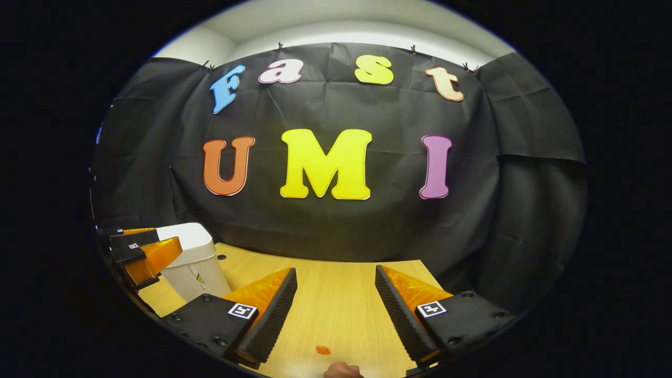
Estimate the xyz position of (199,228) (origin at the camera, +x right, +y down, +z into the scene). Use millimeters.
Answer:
(-410, 114, 365)

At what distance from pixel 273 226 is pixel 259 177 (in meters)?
0.25

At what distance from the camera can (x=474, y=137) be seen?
0.60 m

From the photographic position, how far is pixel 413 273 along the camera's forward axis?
596 millimetres

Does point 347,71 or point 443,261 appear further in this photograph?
point 443,261

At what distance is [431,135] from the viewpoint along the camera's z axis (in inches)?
24.43

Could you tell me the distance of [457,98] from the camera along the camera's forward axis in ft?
1.91

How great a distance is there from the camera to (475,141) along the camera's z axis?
602 millimetres

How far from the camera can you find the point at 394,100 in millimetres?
623

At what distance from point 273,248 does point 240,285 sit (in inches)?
10.92

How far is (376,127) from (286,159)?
1.318 ft

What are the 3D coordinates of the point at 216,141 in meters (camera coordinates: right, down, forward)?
(-0.614, -0.308, 0.654)

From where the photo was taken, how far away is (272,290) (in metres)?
0.10

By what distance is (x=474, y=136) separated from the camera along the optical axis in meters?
0.60

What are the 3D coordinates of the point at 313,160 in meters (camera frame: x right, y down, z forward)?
(-0.092, -0.151, 0.644)

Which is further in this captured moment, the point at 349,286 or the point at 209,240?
the point at 349,286

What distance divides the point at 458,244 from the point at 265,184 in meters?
0.99

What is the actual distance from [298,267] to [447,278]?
83.5cm

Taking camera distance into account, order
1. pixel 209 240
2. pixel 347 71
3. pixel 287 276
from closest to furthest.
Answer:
1. pixel 287 276
2. pixel 209 240
3. pixel 347 71

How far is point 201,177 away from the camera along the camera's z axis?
67.3 centimetres

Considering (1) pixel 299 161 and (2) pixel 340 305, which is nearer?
(2) pixel 340 305

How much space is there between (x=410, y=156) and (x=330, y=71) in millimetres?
613

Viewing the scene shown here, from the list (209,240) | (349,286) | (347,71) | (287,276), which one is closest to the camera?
(287,276)
